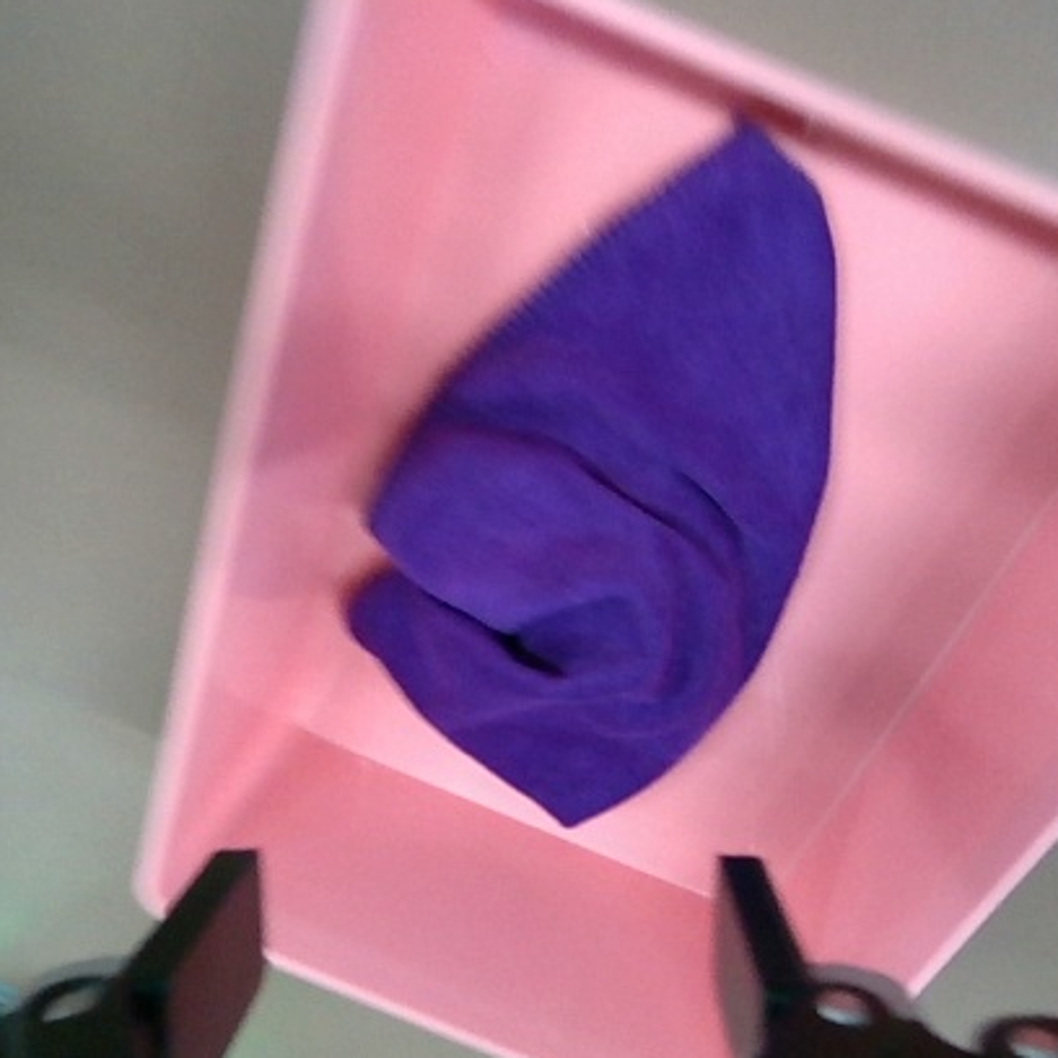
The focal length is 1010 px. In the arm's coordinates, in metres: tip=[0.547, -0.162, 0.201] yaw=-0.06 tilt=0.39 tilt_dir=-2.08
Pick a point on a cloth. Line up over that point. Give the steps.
Cloth: at (595, 512)
Spot straight below the gripper: (624, 460)
Offset right in the picture ~ -0.008 m
Offset up in the picture ~ -0.014 m
Picture right, in the arm's axes = (cos(yaw), sin(yaw)) = (cos(-0.06), sin(-0.06)) = (0.998, -0.060)
Picture up, in the arm's axes = (-sin(yaw), cos(yaw)) = (0.060, 0.998)
Move = offset right * picture right + offset up * picture up = -0.008 * (0.998, -0.060) + (-0.014) * (0.060, 0.998) = (-0.009, -0.013) m
New position = tip + move = (0.547, -0.162) + (-0.009, -0.013) = (0.538, -0.175) m
Distance to move = sqrt((-0.009)**2 + (-0.013)**2) = 0.016 m
Already lined up (within 0.02 m)? 0.016 < 0.02, so yes
